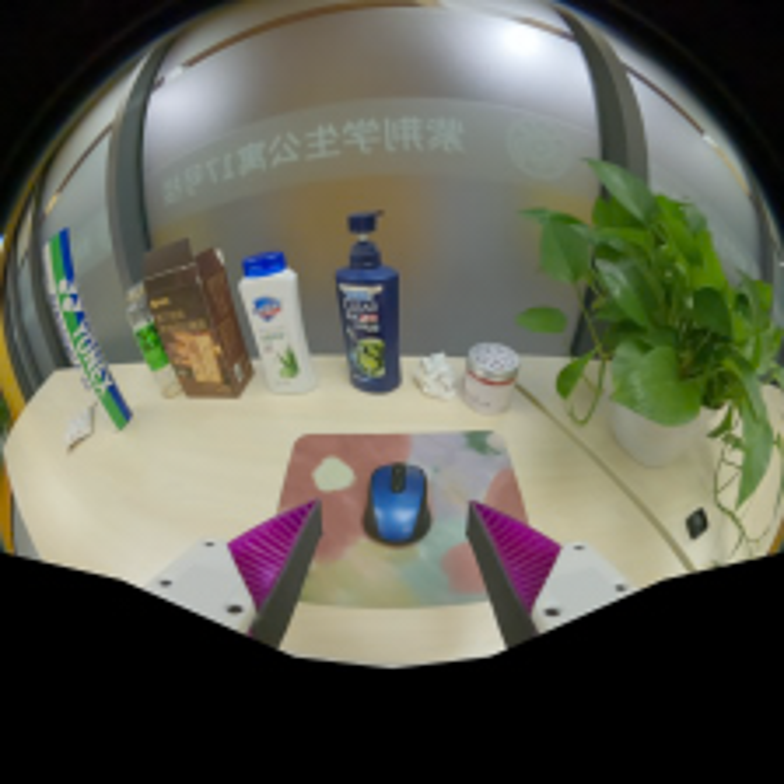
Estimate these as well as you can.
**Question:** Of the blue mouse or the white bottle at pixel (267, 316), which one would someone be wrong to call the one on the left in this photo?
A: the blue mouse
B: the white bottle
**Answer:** A: the blue mouse

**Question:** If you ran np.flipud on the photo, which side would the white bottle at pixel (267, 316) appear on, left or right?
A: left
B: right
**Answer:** A: left

